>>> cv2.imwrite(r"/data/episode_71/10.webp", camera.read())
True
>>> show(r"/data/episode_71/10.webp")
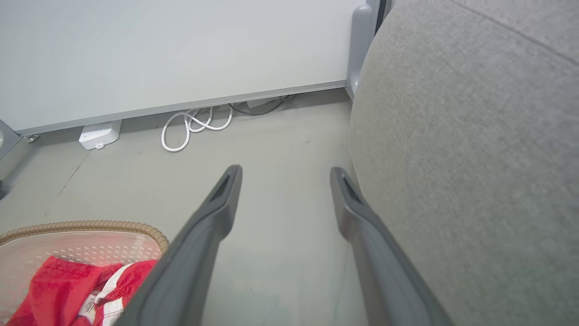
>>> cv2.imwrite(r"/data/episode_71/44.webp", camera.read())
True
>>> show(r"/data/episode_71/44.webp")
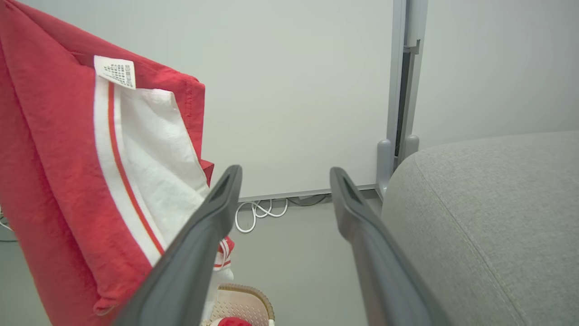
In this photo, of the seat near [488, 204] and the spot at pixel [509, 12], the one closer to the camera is the seat near [488, 204].
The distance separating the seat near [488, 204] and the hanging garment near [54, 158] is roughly 40.9 cm.
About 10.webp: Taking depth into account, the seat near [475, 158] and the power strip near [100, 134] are 78.0 cm apart.
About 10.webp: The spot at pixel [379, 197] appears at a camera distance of 22.7 cm.
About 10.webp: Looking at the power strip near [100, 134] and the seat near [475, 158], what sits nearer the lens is the seat.
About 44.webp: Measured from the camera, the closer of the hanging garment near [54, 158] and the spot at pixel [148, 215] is the hanging garment near [54, 158].
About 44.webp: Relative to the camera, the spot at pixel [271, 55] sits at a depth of 55.2 cm.
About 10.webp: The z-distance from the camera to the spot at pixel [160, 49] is 45.4 cm.
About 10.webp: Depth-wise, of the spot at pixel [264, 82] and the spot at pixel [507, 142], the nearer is the spot at pixel [507, 142].
